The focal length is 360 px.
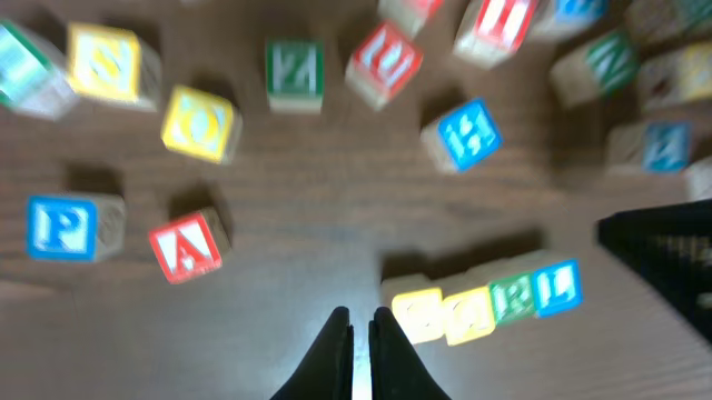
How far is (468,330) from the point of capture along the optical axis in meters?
0.22

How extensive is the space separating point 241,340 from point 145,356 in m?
0.06

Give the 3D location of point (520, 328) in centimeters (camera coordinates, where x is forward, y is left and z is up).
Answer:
(25.5, -11.5, -9.1)

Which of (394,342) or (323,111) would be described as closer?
(394,342)

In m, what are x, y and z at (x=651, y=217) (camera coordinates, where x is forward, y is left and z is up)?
(0.174, -0.143, -0.008)

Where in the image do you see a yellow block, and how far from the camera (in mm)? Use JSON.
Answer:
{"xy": [200, 122], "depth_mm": 183}

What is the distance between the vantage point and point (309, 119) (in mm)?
222

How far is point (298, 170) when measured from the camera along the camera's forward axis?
0.22 meters

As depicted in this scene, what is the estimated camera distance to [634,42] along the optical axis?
0.831 ft

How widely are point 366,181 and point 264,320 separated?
10.8 centimetres

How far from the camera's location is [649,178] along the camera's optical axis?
0.865 feet

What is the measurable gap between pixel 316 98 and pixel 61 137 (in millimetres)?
146

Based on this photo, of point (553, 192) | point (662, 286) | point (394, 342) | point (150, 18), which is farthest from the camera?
point (553, 192)

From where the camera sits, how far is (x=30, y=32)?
6.92 inches

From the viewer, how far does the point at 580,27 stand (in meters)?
0.22

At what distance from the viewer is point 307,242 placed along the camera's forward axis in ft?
0.74

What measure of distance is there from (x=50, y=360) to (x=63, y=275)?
51 mm

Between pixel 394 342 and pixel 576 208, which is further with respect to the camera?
pixel 576 208
